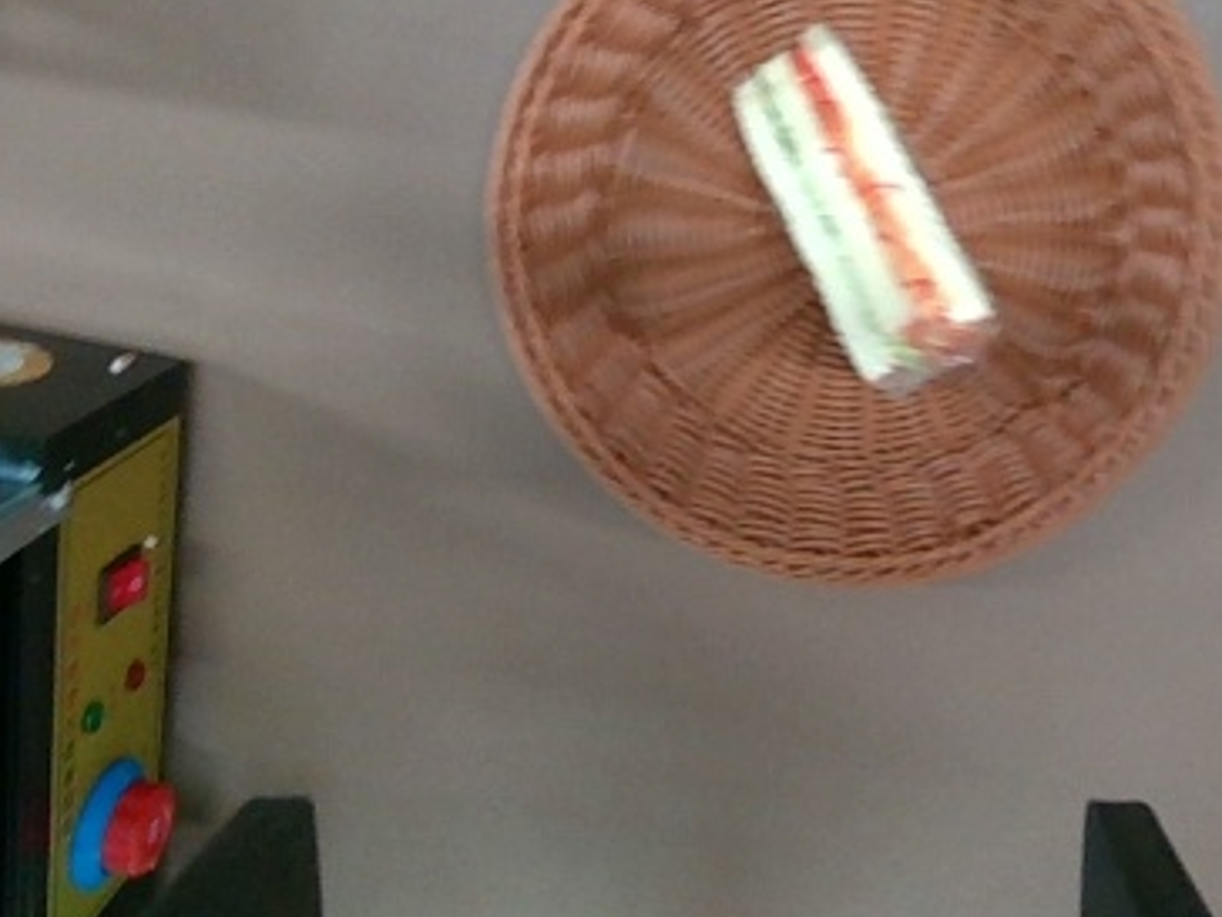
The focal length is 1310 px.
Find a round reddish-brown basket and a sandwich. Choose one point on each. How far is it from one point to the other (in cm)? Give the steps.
Round reddish-brown basket: pixel (629, 351), depth: about 56.9 cm
Sandwich: pixel (861, 209), depth: about 47.1 cm
Difference across the image: about 10.8 cm
Depth difference = 56.9 - 47.1 = 9.8 cm
Distance = sqrt(difference across the image^2 + depth difference^2) = sqrt(10.8^2 + 9.8^2) = 14.6 cm
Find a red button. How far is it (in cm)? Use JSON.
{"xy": [125, 586], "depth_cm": 55.6}
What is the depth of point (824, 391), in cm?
57.4
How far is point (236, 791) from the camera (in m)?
0.656
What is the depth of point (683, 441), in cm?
57.0
